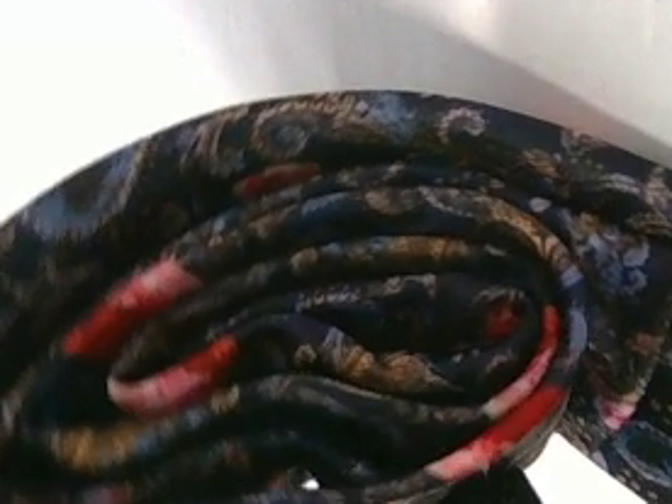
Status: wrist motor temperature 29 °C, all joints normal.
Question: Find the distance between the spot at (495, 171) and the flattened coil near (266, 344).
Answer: 4.3 cm.

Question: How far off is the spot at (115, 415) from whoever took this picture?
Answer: 14.0 cm.

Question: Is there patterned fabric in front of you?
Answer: Yes, there is.

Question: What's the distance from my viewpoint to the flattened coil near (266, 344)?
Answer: 14.4 cm.

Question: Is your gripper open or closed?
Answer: I can't tell from this view.

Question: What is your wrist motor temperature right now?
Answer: My wrist motor temperature is 29 °C.

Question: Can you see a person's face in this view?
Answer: No, there is no face in view.

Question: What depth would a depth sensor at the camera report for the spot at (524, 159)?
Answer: 13.3 cm.

